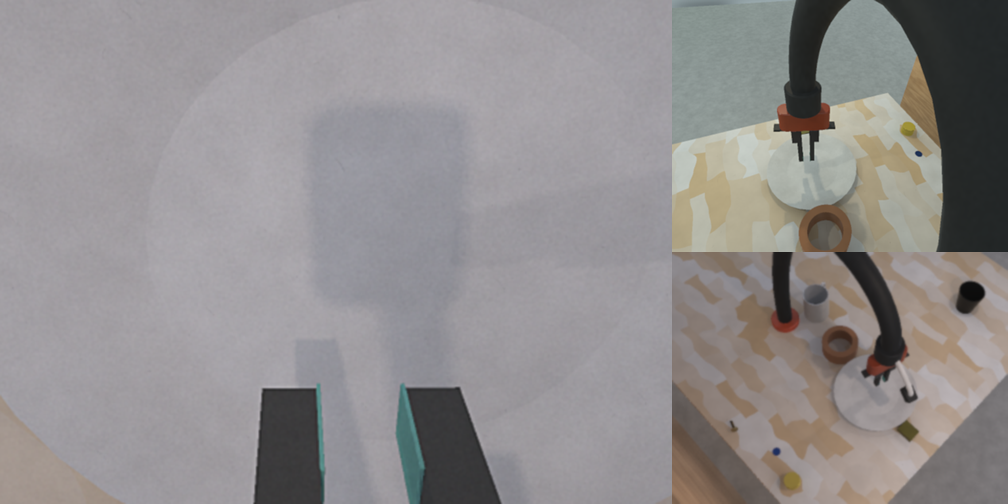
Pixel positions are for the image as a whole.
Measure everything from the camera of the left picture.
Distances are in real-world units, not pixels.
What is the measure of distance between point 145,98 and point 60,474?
152mm

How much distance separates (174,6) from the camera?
0.126 meters

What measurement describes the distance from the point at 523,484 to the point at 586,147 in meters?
0.117

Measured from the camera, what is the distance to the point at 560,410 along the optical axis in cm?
19.6

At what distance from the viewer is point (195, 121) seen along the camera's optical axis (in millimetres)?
145

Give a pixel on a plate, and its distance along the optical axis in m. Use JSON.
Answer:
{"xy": [345, 202], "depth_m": 0.158}

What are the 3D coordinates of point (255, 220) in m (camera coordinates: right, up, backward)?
(-0.022, 0.009, -0.160)

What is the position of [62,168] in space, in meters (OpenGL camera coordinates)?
(-0.068, 0.021, -0.143)

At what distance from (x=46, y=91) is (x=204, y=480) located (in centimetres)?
13.4

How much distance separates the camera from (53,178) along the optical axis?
144 mm

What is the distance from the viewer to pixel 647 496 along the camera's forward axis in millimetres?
201

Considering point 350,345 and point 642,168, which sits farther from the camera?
point 350,345

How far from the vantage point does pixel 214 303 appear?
0.569 ft

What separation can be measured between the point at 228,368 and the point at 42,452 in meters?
0.083

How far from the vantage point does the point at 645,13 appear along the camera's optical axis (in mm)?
133

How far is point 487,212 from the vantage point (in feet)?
0.529
